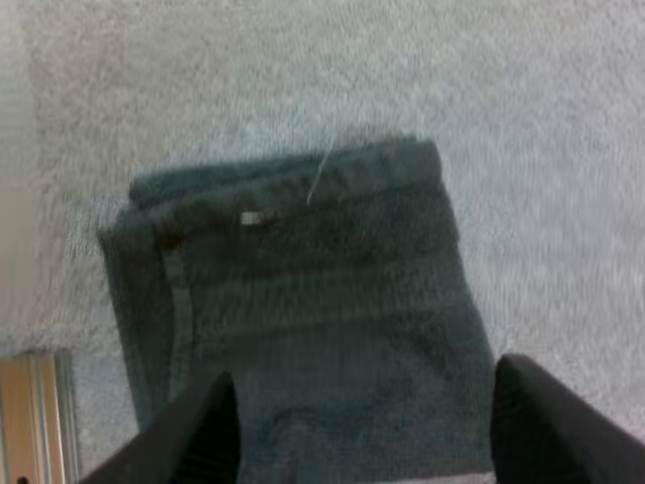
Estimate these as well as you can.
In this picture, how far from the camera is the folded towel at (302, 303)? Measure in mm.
257
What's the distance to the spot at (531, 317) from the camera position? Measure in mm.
291
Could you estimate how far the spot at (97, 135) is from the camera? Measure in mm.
292
